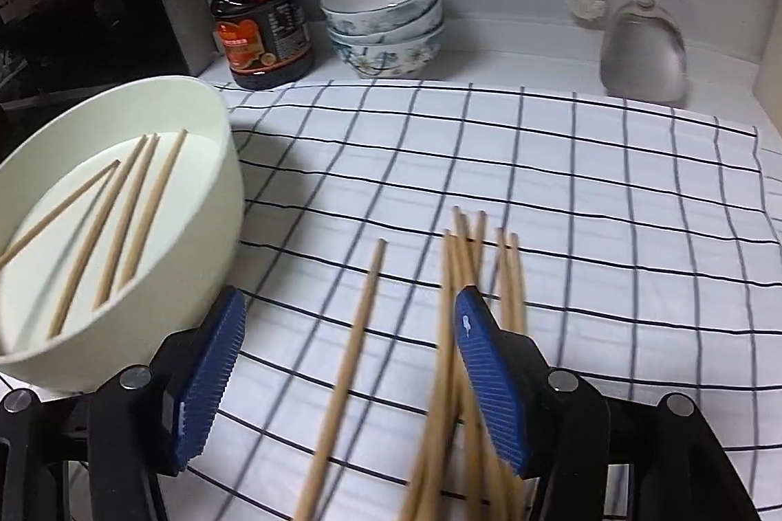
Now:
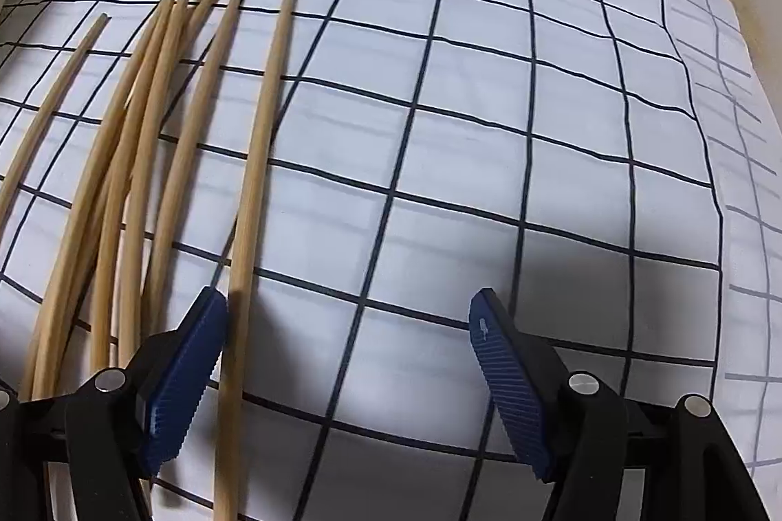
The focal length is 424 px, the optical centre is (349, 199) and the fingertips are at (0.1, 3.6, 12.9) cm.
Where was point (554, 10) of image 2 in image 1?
[700, 224]
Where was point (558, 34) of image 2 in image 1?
[704, 246]
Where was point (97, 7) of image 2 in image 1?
[368, 229]
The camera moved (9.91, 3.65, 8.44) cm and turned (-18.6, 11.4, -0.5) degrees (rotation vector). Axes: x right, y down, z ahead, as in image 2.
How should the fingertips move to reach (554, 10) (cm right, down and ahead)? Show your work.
Same point in image 1: (700, 224)
Lens distortion: too large to triangulate
Depth by eye ≈ 18.5 cm
Right of the camera ≈ 10.5 cm
Down from the camera ≈ -9.8 cm
From the fingertips = (right, down, depth) − fingertips = (10.5, -9.8, 18.5) − (0.1, 3.6, 12.9) = (10.4, -13.4, 5.6) cm
Between the fingers? no
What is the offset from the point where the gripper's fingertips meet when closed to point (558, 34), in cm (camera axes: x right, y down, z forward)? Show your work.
Same point in image 1: (704, 246)
Lens distortion: too large to triangulate
Depth by eye ≈ 17.6 cm
Right of the camera ≈ 10.1 cm
Down from the camera ≈ -8.0 cm
From the fingertips = (right, down, depth) − fingertips = (10.1, -8.0, 17.6) − (0.1, 3.6, 12.9) = (10.0, -11.6, 4.7) cm
Between the fingers? no
